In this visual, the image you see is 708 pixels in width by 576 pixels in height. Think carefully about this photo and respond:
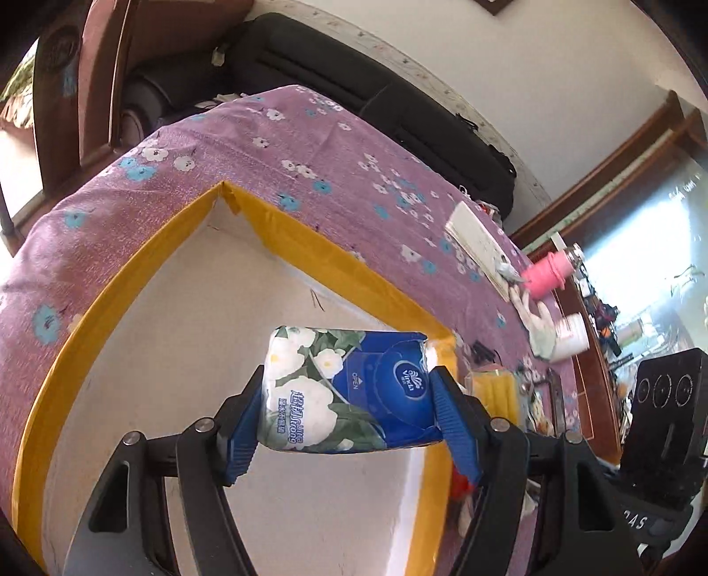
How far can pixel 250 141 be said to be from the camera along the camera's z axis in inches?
10.37

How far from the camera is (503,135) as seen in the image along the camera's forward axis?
1.279 meters

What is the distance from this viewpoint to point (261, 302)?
183 mm

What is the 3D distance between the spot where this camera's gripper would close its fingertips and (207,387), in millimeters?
85

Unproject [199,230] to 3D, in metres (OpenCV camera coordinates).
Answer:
(-0.108, -0.048, 0.167)

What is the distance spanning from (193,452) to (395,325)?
0.196m

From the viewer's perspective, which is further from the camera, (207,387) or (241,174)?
(241,174)

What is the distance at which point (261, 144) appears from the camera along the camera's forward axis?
274mm

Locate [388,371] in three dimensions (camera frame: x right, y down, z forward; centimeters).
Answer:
(1.5, 3.0, 10.8)

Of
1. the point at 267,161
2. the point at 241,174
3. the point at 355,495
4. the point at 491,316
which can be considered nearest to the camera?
the point at 355,495

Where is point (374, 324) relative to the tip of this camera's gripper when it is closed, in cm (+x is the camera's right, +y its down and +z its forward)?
(1.9, -1.2, 10.1)

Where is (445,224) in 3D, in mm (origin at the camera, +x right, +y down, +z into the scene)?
(166, -131, 457)

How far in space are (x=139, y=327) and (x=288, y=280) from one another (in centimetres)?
11.5

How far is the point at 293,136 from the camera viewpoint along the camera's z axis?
0.321m

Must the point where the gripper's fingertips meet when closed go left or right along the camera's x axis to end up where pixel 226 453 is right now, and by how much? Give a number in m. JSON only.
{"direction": "left", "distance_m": 0.036}

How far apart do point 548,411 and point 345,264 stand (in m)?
0.480

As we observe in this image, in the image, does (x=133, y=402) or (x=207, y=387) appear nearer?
(x=133, y=402)

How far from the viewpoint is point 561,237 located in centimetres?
120.9

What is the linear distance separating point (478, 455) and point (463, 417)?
1.6 centimetres

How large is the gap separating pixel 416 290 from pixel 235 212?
20.2 cm

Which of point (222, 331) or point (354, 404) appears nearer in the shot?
point (354, 404)

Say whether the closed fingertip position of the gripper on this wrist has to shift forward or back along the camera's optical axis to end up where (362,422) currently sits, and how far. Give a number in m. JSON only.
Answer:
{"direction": "back", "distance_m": 0.035}

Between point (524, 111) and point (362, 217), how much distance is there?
5.477 feet

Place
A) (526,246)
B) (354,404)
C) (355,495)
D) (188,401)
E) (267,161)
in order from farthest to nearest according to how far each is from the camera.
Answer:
1. (526,246)
2. (267,161)
3. (355,495)
4. (188,401)
5. (354,404)

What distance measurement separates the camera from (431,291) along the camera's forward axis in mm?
311

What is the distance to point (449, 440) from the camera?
85 millimetres

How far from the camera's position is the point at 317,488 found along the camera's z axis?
0.139 meters
